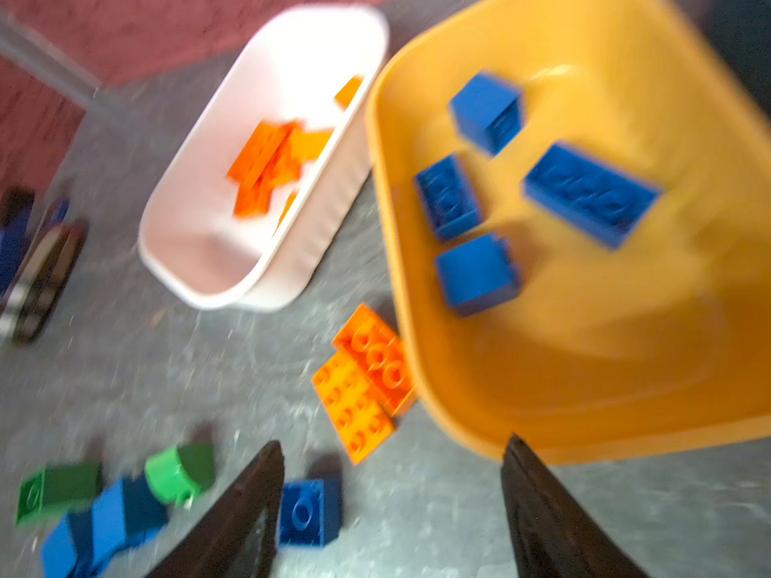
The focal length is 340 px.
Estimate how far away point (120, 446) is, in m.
0.309
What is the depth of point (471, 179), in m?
0.248
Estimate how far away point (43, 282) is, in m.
0.418
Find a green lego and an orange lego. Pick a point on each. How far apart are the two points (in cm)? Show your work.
Green lego: pixel (62, 489), depth ~ 27.8 cm
Orange lego: pixel (366, 339), depth ~ 22.8 cm
Gap in the image plane ~ 28.3 cm
Depth gap = 27.8 - 22.8 = 5.0 cm
Straight-line distance = sqrt(gap in the image plane**2 + depth gap**2) = sqrt(28.3**2 + 5.0**2) = 28.7 cm
